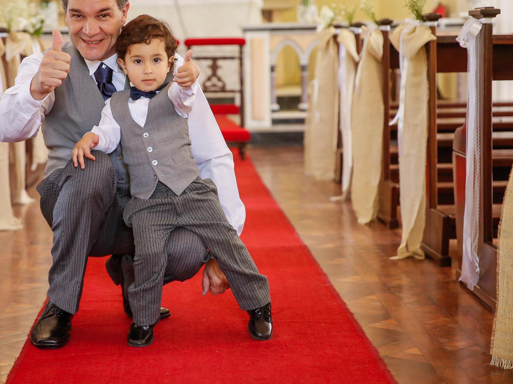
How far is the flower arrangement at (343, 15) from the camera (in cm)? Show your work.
Opposite edges: (330, 7), (356, 8)
Actual span ≈ 20.0 cm
Span in pixels = √((356 - 330)² + (8 - 7)²) = 26 px
Focal length ≈ 730 px
Depth = focal length · actual span / span in pixels = 730 · 20.0 / 26 = 561.5 cm
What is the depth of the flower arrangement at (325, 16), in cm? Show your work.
Opposite edges: (323, 5), (323, 30)
Actual span ≈ 20.8 cm
Span in pixels = 30 - 5 = 25 px
Depth = focal length · actual span / span in pixels = 730 · 20.8 / 25 = 607.4 cm
